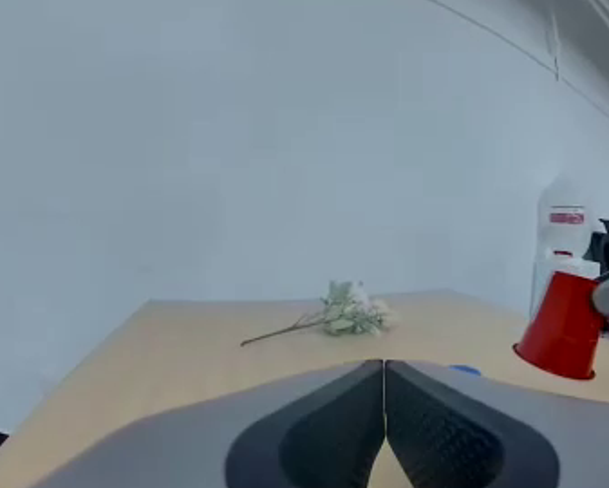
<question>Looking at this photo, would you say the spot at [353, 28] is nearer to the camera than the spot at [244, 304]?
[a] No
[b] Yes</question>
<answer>a</answer>
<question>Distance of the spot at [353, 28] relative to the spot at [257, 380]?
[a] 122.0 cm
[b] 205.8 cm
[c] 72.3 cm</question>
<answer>a</answer>
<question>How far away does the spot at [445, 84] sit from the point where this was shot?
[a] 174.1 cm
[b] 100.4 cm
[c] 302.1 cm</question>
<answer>b</answer>
